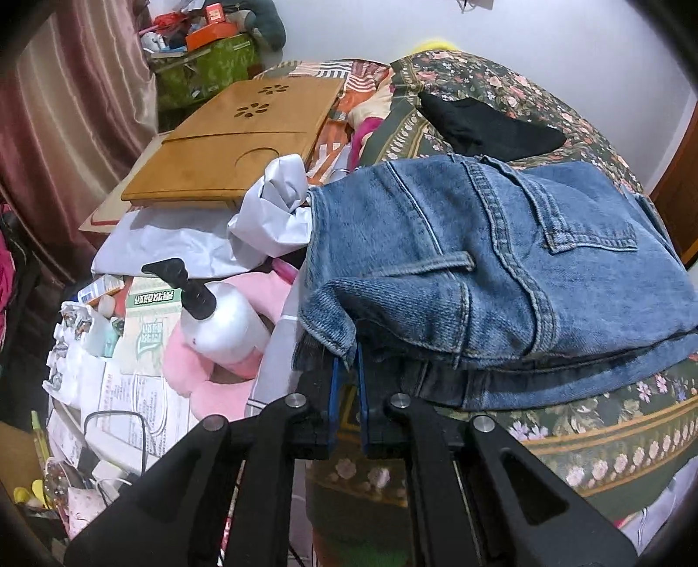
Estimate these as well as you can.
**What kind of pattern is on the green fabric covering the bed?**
Floral print

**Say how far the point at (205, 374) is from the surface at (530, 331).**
roughly 0.309 meters

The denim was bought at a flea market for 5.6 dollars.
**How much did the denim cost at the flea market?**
The denim cost 5.6 dollars.

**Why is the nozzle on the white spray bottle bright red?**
The nozzle on the white bottle is actually black, not red.

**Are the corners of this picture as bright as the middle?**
No, the corners are noticeably darker than the middle.

